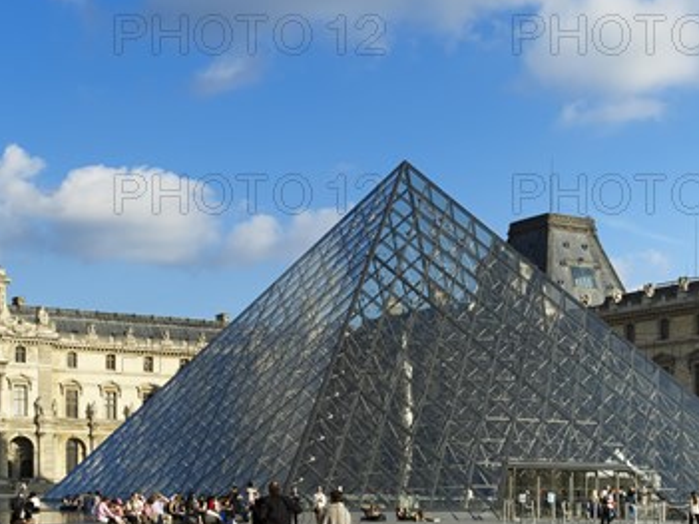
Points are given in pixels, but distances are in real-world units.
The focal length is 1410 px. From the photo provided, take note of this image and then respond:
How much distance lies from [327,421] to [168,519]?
149 inches

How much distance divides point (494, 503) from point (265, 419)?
17.4 ft

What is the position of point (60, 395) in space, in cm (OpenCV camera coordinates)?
(-1605, 742, 7783)

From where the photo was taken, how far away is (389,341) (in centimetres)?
3073

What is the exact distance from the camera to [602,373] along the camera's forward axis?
31.7 m

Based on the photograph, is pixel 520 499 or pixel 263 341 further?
pixel 263 341

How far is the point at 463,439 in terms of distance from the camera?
28914 millimetres

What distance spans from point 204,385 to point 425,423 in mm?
7465

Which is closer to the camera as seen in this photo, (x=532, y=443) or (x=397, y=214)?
(x=532, y=443)

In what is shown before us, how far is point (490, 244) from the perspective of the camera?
34519 millimetres

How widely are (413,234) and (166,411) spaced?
7.58 metres

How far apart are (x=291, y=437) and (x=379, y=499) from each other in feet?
7.44

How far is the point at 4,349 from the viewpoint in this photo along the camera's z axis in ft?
243

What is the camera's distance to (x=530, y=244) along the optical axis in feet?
256

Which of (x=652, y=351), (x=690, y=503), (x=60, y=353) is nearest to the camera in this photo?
(x=690, y=503)

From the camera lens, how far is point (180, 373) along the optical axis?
36.7 m

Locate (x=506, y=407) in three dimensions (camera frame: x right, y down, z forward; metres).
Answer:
(3.31, 3.07, 29.80)

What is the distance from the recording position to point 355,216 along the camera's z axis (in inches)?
1447

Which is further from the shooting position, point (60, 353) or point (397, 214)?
point (60, 353)

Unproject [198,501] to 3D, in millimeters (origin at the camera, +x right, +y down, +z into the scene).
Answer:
(-3103, 4900, 28800)

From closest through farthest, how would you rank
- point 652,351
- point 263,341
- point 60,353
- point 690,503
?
point 690,503 < point 263,341 < point 652,351 < point 60,353

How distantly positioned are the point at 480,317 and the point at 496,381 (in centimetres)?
211

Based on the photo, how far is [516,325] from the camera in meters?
32.0
